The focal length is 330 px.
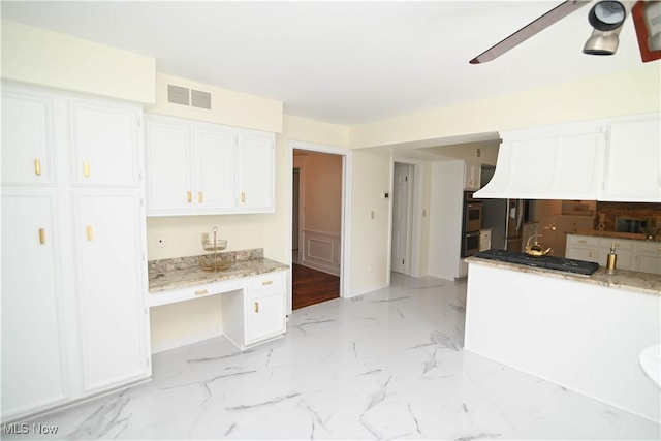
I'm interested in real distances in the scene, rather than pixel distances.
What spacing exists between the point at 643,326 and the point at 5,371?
4359 mm

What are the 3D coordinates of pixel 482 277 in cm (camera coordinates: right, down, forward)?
(150, 56, 322)

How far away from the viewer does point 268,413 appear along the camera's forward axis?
2324 millimetres

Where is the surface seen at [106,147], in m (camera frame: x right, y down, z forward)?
(-1.61, -0.53, 2.36)

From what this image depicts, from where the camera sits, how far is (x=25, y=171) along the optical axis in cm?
208

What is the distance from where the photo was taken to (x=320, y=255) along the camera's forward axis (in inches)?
260

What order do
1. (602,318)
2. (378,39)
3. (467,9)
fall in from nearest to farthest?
(467,9), (378,39), (602,318)

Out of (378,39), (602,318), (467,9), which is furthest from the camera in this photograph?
(602,318)

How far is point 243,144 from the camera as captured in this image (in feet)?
10.9

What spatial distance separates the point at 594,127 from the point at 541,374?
7.00ft

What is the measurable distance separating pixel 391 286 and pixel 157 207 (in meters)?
3.94

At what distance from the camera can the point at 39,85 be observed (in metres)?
2.07

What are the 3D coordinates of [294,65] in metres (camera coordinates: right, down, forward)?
(-0.28, -1.21, 2.56)

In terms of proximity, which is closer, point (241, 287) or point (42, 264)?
point (42, 264)

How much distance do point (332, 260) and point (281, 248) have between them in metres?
2.36

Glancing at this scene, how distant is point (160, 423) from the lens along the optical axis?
2203 mm

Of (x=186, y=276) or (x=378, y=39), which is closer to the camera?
(x=378, y=39)

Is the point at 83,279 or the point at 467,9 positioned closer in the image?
the point at 467,9

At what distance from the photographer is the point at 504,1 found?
1.71 m

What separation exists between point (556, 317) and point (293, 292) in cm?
347

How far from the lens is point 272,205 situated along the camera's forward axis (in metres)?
3.61

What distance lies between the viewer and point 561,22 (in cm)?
188

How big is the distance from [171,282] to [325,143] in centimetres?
265
